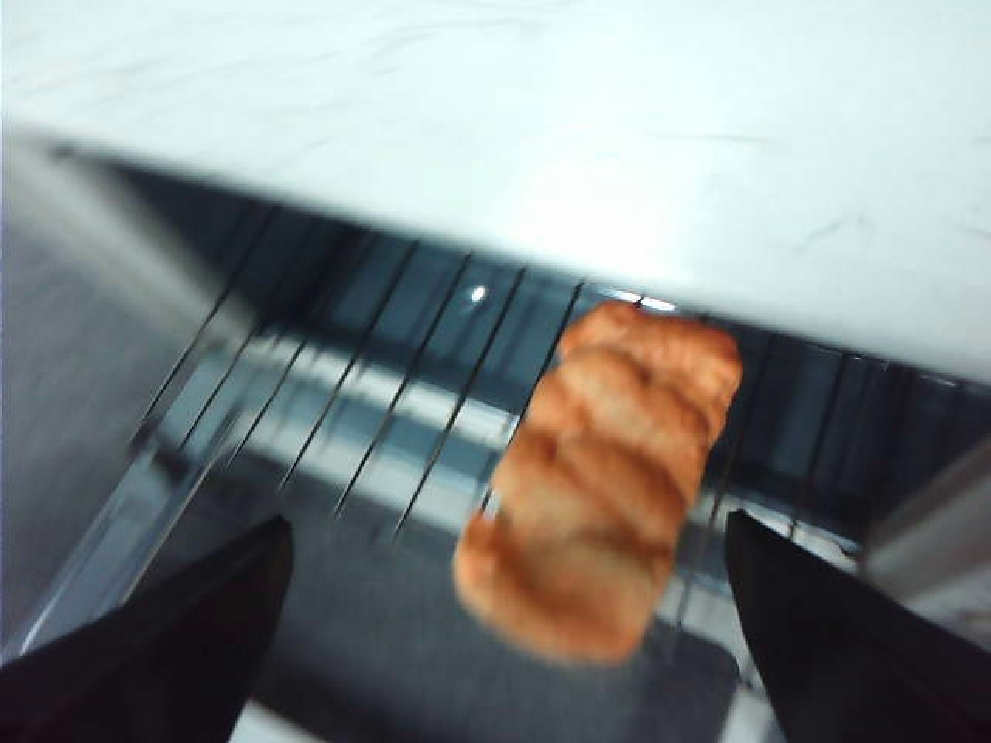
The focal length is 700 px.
Q1. Do we move right or left to line up with the bun at x=604, y=482?
A1. Right.

Q2. From the fingertips, how far forward (along the gripper axis) is the bun at x=604, y=482?
A2. 5.2 cm.

